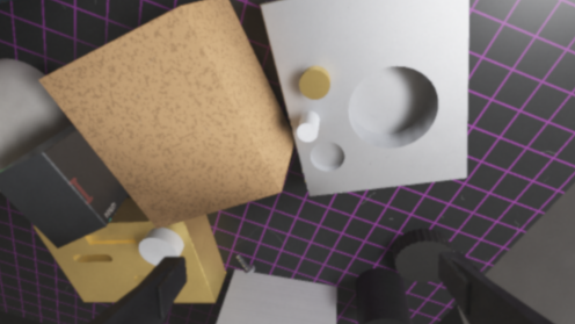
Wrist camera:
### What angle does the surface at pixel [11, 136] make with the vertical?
5 deg

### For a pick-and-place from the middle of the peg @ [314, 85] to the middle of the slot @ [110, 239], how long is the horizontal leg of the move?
20 cm

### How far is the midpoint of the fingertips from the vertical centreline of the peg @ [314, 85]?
6 cm

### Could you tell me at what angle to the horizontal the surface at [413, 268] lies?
0 deg

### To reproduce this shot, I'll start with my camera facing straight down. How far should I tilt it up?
32 deg

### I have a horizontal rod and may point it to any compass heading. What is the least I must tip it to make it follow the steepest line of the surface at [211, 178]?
0 deg

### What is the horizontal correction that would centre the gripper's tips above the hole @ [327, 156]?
1 cm

